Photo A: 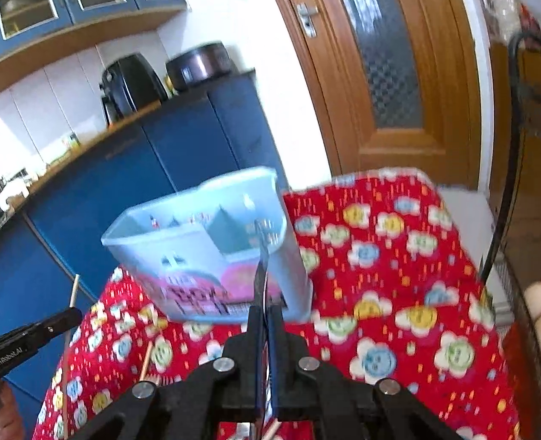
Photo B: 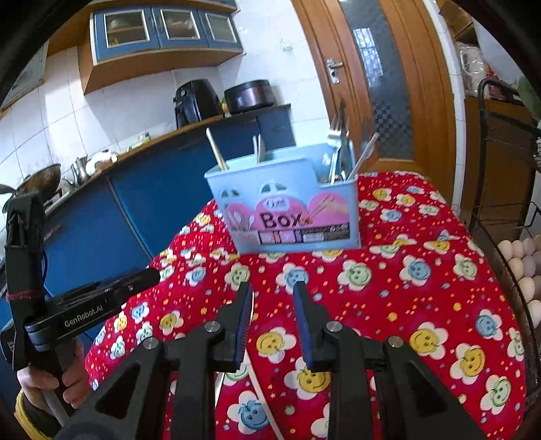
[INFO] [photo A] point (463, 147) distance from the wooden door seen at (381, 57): 23.0 inches
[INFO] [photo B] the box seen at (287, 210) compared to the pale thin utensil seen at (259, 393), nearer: the pale thin utensil
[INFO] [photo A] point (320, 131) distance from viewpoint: 53.1 inches
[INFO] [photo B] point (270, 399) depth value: 5.3 inches
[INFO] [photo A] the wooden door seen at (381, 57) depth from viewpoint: 38.3 inches
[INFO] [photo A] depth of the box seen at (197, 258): 8.2 inches
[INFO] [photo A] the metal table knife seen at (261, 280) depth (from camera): 4.9 inches
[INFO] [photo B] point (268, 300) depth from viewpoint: 9.0 inches
